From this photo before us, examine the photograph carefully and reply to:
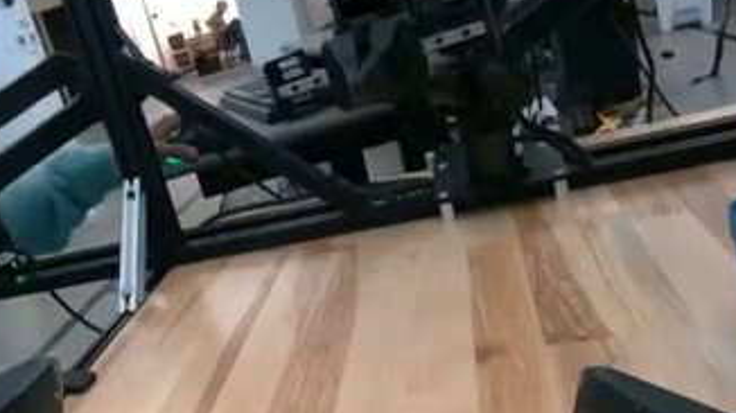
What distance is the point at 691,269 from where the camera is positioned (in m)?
0.539

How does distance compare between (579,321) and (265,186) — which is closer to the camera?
(579,321)

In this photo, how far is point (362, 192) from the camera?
2.578 ft

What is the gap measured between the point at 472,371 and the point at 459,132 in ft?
1.097

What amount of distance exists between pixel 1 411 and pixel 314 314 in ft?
1.717

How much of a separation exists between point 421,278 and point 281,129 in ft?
1.651

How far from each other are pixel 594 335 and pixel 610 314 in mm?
28

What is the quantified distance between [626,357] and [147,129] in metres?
0.525

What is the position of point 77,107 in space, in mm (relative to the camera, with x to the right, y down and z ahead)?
(-307, -106, 751)

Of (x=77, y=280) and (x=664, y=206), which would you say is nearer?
(x=664, y=206)

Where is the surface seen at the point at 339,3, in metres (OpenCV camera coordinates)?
(-0.025, -0.161, 0.604)

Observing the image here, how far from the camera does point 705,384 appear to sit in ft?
1.354

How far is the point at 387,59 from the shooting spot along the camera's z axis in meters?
0.572

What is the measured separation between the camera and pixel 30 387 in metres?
0.089

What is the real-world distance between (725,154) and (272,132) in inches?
22.49

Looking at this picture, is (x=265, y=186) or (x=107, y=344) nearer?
(x=107, y=344)

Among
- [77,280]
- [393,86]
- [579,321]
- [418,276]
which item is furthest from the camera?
[77,280]

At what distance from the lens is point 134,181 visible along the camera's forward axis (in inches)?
30.16

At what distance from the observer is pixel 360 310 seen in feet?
1.934

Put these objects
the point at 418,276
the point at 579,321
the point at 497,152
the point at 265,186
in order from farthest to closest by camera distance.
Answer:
1. the point at 265,186
2. the point at 497,152
3. the point at 418,276
4. the point at 579,321

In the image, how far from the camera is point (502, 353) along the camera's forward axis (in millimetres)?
483

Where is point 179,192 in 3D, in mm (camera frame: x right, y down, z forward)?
(-241, -18, 918)

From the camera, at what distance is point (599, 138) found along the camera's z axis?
0.828m
